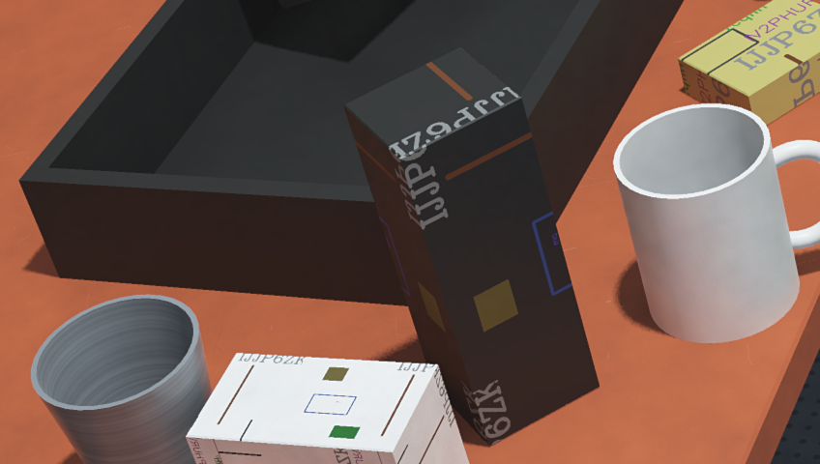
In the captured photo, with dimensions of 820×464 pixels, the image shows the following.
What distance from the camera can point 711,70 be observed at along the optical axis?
1.50 metres

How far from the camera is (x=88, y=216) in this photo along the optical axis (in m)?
1.50

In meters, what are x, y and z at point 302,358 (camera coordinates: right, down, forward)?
(-0.055, 0.065, 1.299)

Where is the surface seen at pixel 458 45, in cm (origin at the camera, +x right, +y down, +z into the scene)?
(3.2, -12.0, 164.0)

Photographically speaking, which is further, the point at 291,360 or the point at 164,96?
the point at 164,96

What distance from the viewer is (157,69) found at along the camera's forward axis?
63.22 inches

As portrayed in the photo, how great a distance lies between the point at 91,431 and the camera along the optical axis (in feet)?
4.21

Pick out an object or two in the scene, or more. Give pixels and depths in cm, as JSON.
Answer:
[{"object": "box", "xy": [475, 242], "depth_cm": 125.9}]

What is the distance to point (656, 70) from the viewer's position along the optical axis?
1.57m

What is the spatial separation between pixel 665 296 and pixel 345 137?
1.038 ft

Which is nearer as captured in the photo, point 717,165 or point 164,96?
point 717,165

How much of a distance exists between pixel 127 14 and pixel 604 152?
1.426 ft

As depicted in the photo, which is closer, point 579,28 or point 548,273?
point 548,273

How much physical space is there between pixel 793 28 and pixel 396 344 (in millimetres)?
316

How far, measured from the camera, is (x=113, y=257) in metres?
1.51

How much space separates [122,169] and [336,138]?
134 millimetres

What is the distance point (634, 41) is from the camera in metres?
1.55

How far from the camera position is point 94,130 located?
60.96 inches
